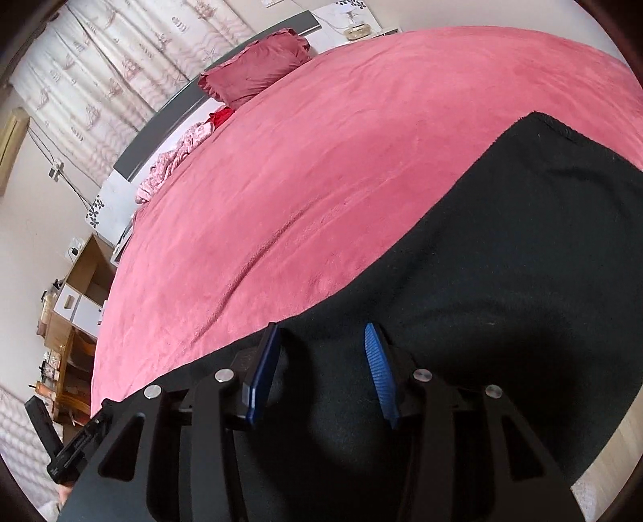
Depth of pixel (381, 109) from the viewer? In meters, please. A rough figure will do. approximately 0.26 m
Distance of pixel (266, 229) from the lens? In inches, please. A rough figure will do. approximately 9 in
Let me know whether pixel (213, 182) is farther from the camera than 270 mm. yes
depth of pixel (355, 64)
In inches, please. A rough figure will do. approximately 19 in
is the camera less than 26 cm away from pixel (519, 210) yes
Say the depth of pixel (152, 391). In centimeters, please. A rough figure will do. approximately 6 cm
